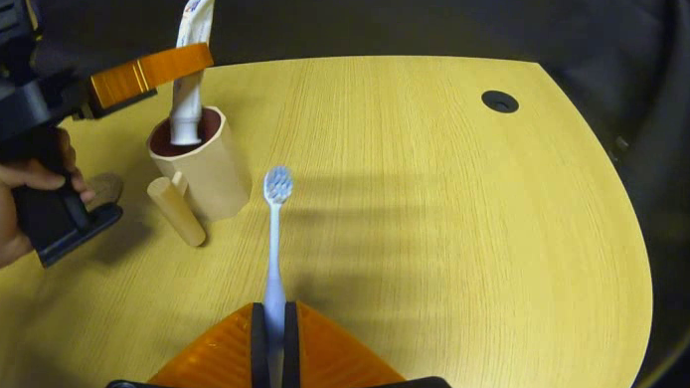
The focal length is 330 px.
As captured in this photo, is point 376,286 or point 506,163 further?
point 506,163

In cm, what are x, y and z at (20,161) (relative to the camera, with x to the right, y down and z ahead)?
(-20.3, -1.8, 12.2)

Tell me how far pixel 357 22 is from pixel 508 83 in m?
0.268

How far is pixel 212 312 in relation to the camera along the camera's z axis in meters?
0.247

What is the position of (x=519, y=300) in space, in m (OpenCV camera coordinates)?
(0.162, 0.109, 0.240)

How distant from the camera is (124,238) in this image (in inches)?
11.74

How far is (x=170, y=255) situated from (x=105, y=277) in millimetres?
87

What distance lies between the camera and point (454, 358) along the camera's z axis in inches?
8.47

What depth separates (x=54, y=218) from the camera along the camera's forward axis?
0.153 metres

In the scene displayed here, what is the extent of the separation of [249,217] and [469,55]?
0.475m

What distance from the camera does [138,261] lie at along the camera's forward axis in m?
0.280

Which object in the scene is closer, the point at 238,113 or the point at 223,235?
the point at 223,235

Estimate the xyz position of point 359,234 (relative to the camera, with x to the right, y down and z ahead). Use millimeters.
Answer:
(14, 43, 297)

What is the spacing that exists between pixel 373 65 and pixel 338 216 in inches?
12.92

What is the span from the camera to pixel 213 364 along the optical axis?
0.086 metres

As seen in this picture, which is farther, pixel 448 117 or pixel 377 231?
pixel 448 117

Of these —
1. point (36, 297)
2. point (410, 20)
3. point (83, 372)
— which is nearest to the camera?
point (83, 372)

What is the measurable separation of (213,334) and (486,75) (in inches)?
21.03

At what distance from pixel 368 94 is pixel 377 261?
281 millimetres

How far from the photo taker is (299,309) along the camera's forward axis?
0.136 metres

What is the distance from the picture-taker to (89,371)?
0.189 metres

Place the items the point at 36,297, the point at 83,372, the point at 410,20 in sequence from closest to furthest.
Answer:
1. the point at 83,372
2. the point at 36,297
3. the point at 410,20

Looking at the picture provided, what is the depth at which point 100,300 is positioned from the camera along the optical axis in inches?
9.61
